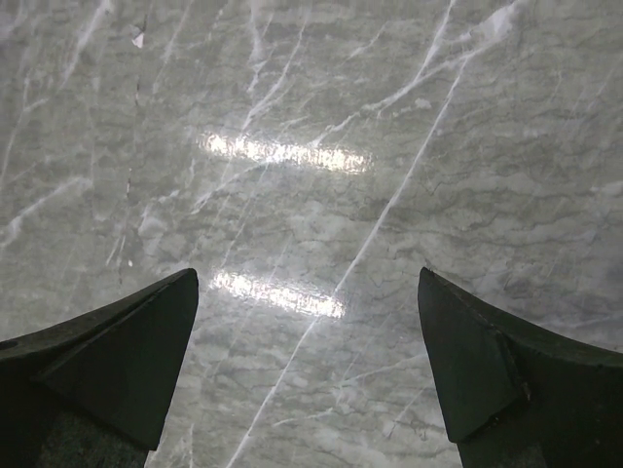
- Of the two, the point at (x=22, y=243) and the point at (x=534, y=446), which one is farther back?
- The point at (x=22, y=243)
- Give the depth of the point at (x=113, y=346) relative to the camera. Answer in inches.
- 3.5 inches
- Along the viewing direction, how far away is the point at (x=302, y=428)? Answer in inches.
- 9.9 inches
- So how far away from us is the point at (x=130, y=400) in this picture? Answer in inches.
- 3.9 inches
